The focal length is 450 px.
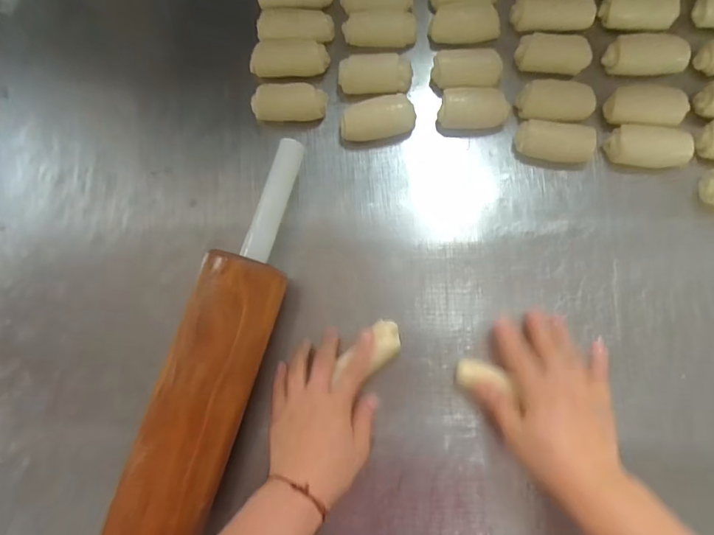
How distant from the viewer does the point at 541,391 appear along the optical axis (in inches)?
14.89

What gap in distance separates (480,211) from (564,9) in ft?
0.72

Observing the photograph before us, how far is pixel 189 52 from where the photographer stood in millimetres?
490

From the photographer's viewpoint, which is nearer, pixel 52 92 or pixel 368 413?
pixel 368 413

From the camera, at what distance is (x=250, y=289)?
0.39m

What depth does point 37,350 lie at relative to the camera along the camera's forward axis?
0.46 meters

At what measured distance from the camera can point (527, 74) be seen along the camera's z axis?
0.47 m

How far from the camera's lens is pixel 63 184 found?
1.559 ft

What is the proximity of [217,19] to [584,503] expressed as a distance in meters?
0.56

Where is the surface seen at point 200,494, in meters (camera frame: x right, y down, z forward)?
(-0.127, 0.186, 0.371)

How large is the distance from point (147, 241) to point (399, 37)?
33.4 cm

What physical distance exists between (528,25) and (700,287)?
30.4cm

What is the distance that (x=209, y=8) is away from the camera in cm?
49.2

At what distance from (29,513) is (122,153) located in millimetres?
361

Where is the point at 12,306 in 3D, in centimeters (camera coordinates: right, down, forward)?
(-35.0, 3.9, 46.2)

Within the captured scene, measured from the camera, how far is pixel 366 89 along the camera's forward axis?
463 millimetres

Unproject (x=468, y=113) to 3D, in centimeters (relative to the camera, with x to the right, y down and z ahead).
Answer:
(11.0, -15.3, 45.0)

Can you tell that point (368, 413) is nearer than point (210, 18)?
Yes

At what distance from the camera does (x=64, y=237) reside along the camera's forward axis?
47.0 cm

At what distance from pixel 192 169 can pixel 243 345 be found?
0.683 feet

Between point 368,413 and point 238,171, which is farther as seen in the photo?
point 238,171
